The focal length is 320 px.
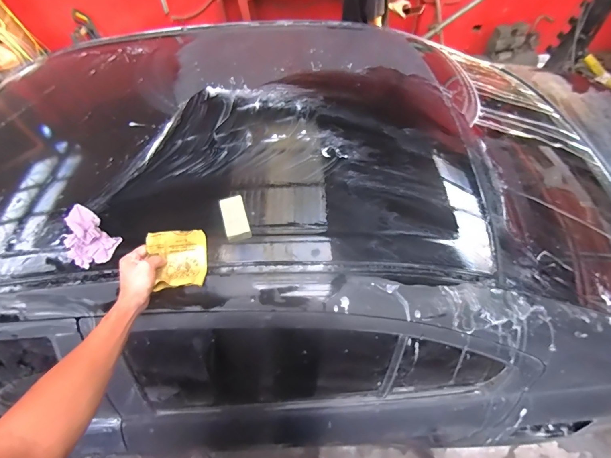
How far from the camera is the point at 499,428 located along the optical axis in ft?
3.098

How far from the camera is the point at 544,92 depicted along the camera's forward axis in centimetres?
137.8

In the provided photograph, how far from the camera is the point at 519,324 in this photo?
0.714 m

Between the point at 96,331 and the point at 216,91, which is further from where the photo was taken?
the point at 216,91

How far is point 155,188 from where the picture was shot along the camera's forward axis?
75.2 centimetres

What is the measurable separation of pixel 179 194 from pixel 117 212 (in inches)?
5.74

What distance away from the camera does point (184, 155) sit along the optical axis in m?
0.797

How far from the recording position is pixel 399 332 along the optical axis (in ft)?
2.255

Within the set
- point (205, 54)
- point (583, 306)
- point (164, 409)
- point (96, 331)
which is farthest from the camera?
point (205, 54)

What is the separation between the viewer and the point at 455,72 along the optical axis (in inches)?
44.88

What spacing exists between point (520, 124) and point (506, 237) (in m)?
0.516

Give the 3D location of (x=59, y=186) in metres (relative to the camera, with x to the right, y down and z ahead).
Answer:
(-1.125, -0.193, 1.403)

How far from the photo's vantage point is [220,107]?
88.4 cm

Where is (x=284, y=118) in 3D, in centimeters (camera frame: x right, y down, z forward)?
(-6.0, -30.4, 86.7)

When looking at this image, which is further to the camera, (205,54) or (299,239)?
(205,54)

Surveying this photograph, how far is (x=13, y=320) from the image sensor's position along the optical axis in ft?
2.126

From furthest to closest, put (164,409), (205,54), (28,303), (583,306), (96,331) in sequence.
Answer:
(205,54), (164,409), (583,306), (28,303), (96,331)

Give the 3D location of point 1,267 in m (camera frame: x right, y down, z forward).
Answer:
(-0.664, 0.084, 0.668)

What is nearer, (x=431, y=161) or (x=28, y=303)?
(x=28, y=303)

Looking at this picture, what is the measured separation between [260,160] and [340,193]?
0.708 ft

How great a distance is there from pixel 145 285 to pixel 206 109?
54.7cm

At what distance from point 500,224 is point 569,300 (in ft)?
0.738

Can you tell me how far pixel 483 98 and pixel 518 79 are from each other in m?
0.539
